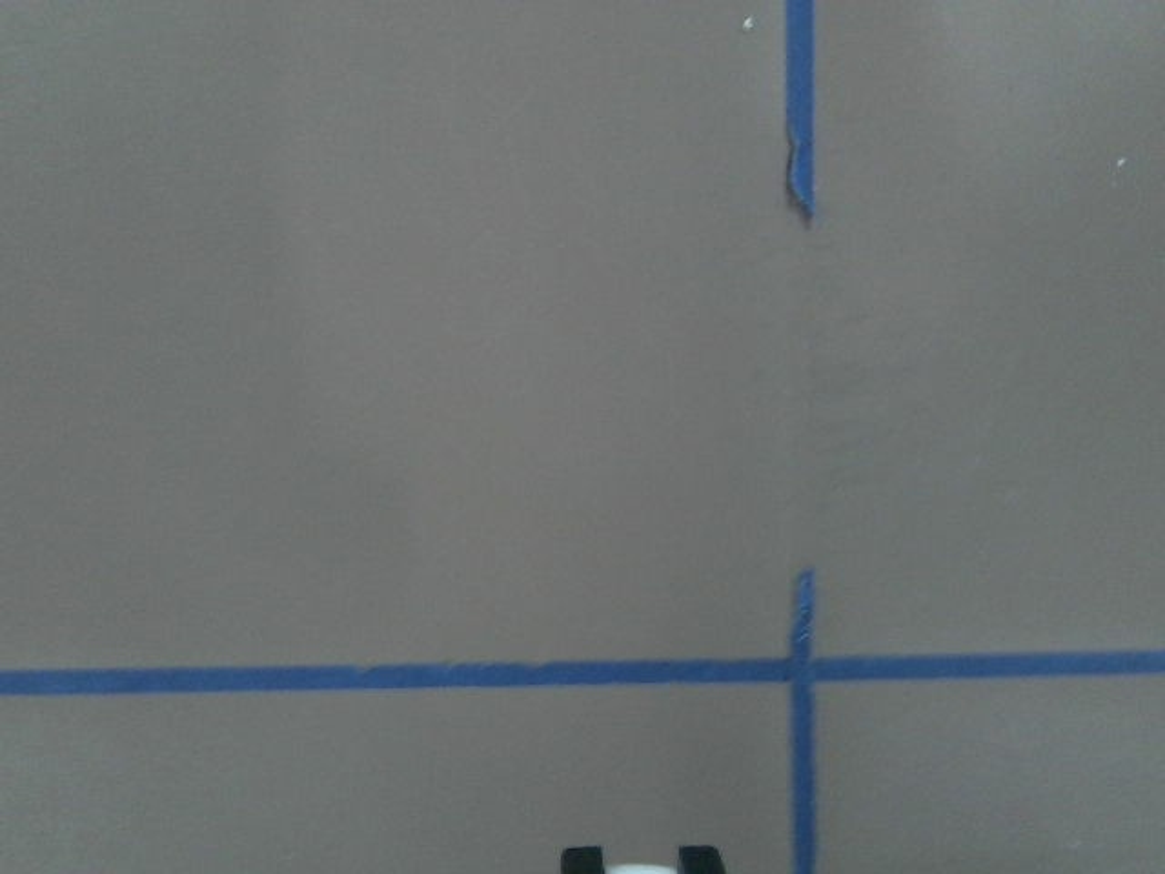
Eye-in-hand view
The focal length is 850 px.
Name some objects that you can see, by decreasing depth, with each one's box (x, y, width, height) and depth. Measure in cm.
blue tape strip: [814, 650, 351, 33]; 33.6 cm
blue tape strip: [790, 570, 26, 304]; 33.5 cm
blue tape strip: [0, 659, 788, 37]; 33.0 cm
blue tape strip: [786, 0, 30, 217]; 31.7 cm

